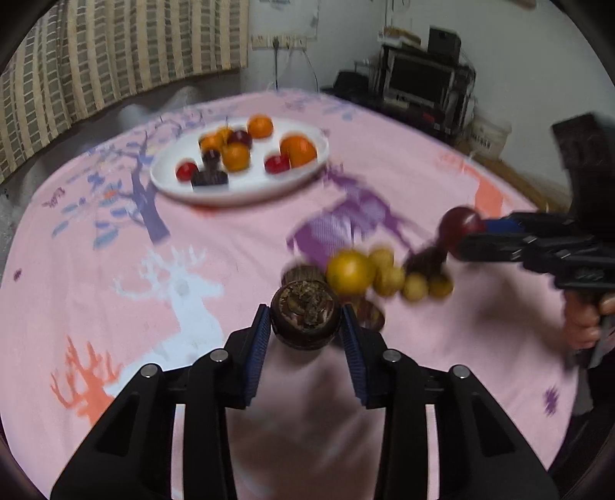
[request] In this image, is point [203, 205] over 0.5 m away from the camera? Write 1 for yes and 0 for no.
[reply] 0
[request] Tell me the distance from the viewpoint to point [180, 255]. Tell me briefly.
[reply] The depth of point [180, 255] is 0.205 m.
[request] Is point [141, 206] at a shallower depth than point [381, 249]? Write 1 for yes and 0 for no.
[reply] 0
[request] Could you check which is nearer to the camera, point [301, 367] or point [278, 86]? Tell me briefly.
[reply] Of point [301, 367] and point [278, 86], the one in front from the camera's view is point [301, 367].
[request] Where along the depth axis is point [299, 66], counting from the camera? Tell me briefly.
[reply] Point [299, 66] has a depth from the camera of 1.020 m.
